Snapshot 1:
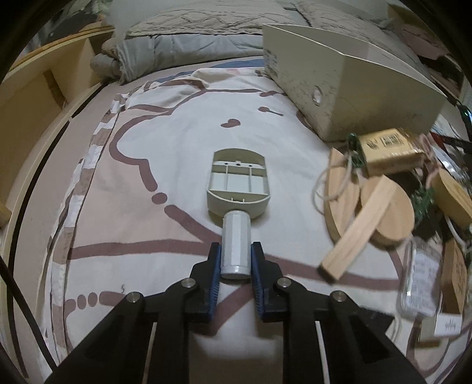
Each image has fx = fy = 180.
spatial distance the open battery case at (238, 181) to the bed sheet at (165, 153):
9.7 centimetres
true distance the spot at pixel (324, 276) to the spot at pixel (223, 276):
7.2 centimetres
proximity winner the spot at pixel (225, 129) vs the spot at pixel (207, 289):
The spot at pixel (207, 289)
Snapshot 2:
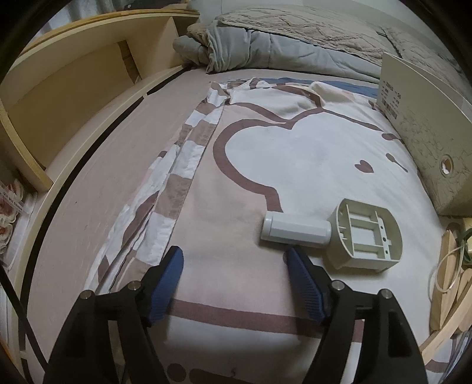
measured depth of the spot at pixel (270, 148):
17.4 centimetres
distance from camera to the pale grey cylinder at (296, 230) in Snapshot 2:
10.6 centimetres
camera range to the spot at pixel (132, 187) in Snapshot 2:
18.4 centimetres
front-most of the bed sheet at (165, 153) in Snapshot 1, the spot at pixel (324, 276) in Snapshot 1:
The spot at pixel (324, 276) in Snapshot 1
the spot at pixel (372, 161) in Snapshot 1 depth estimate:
14.1 centimetres
